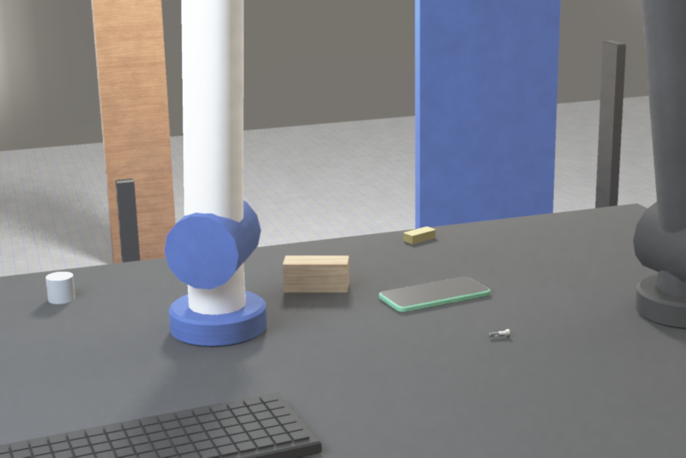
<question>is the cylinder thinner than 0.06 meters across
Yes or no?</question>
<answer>Yes</answer>
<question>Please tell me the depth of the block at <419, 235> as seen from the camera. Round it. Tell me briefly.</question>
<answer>The block at <419, 235> is at a depth of 1.8 meters.</answer>
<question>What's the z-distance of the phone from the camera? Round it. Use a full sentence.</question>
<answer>The photo places the phone at a depth of 1.6 meters.</answer>
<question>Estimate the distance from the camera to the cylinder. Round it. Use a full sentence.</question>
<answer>Along the camera's viewing axis, the cylinder is 1.6 meters out.</answer>
